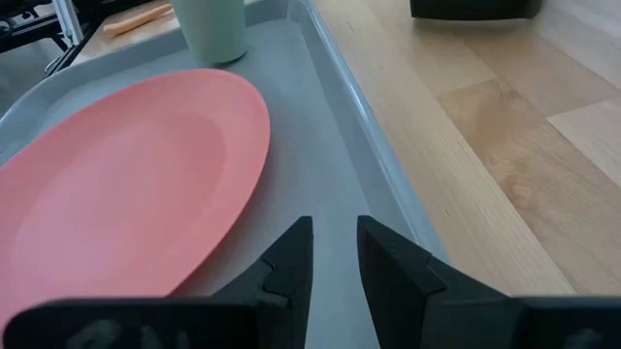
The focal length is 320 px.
(1) Would the test x > width / 2 evaluate to true for the cup at (212,20)?
A: yes
B: no
Solution: B
(2) Which half of a non-mirrored copy of this photo contains the cup at (212,20), left or right?
A: right
B: left
Solution: B
(3) Suppose two grippers wait at opposite side edges of the image. Which one, right or left, has the shorter reach to the plate at (128,187)?
A: right
B: left
Solution: B
